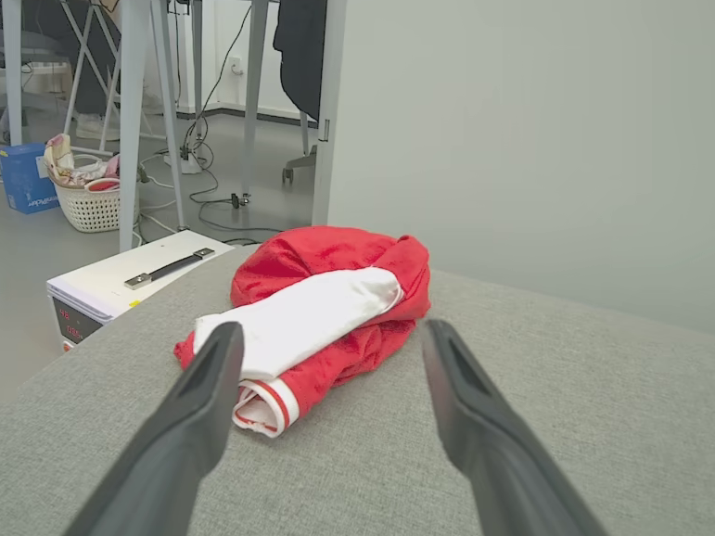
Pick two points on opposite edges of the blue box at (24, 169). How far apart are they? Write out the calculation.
True size ≈ 20.4 cm
Edges: (19, 146), (35, 211)
Size in the image = sqrt((35 - 19)^2 + (211 - 146)^2) = 67 px
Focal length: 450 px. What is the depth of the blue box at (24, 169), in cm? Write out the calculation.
Distance from the camera = focal length * true size / size in the image = 450 * 20.4 / 67 = 137.0 cm
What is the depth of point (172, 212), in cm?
153.0
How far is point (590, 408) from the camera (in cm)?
30.3
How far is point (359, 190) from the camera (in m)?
0.740
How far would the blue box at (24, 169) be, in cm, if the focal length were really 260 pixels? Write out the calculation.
Distance from the camera = focal length * true size / size in the image = 260 * 20.4 / 67 = 79.2 cm
